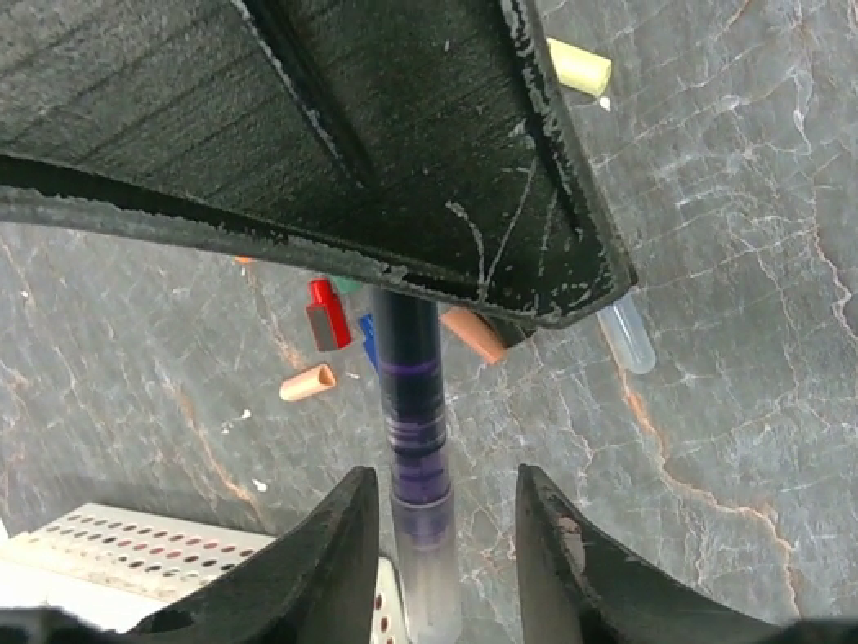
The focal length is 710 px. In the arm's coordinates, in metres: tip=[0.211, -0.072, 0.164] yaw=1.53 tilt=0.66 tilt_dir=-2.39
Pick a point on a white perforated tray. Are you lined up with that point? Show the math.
White perforated tray: at (110, 563)
Where the gripper would land if it went straight down: (642, 291)
Offset right in the image ~ -0.283 m
Offset up in the image ~ -0.188 m
Image right, in the arm's axes = (cos(yaw), sin(yaw)) = (cos(1.53), sin(1.53)) = (0.041, 0.999)
Image up, in the arm's axes = (-sin(yaw), cos(yaw)) = (-0.999, 0.041)
Move = offset right * image right + offset up * image up = -0.283 * (0.041, 0.999) + (-0.188) * (-0.999, 0.041) = (0.176, -0.290) m
Target = tip + move = (0.211, -0.072) + (0.176, -0.290) = (0.387, -0.362) m
Length of the move = sqrt(0.176**2 + (-0.290)**2) = 0.339 m
Lined up (within 0.02 m)? 0.339 >= 0.02, so no
